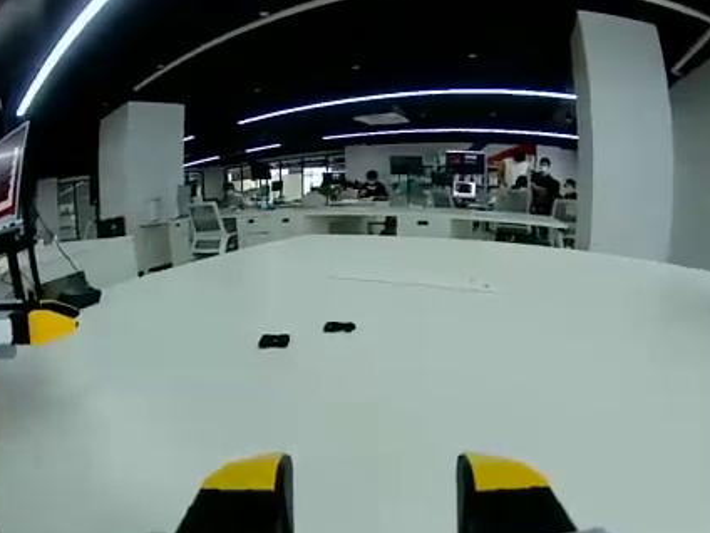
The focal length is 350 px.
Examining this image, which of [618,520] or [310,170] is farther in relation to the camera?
[310,170]

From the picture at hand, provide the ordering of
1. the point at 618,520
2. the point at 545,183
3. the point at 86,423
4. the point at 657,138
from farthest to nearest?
the point at 545,183 → the point at 657,138 → the point at 86,423 → the point at 618,520

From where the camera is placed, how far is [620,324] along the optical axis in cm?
34.8

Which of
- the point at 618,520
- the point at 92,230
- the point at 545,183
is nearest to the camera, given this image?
the point at 618,520

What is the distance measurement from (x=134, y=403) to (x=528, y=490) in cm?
27.9

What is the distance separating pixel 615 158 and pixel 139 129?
17.081 feet

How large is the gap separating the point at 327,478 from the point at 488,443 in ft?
0.322

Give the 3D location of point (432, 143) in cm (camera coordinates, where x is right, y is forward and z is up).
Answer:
(112.6, 499.2, 185.9)

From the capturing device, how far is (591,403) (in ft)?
0.676

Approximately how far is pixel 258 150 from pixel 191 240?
93.46 inches

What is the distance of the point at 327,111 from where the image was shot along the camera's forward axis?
4.863 meters

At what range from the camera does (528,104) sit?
4162mm

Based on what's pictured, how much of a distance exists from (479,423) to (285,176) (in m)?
5.161

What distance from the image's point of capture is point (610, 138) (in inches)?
67.63

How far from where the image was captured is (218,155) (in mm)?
5318

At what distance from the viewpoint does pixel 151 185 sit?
164.51 inches

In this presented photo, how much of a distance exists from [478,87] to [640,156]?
2.539 metres

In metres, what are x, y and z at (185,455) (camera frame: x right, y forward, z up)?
(-0.107, 0.177, -0.112)

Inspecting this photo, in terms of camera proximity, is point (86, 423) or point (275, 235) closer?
point (86, 423)

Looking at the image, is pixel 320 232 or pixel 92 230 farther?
pixel 92 230

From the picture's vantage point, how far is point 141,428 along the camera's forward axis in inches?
7.84

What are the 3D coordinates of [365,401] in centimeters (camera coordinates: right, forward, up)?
(0.7, 23.8, -9.5)

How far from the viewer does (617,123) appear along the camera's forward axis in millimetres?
1662
